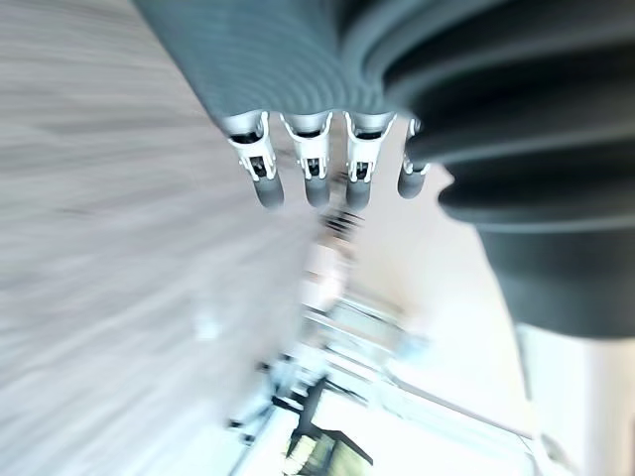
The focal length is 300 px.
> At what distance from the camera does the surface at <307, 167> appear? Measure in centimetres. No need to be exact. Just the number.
16
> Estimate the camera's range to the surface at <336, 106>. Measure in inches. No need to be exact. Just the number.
3
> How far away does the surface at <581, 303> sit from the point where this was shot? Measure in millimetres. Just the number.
70
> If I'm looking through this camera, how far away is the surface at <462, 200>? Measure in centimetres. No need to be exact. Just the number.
7
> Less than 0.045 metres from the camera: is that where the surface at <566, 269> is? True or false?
false
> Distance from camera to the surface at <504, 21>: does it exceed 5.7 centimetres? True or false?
false
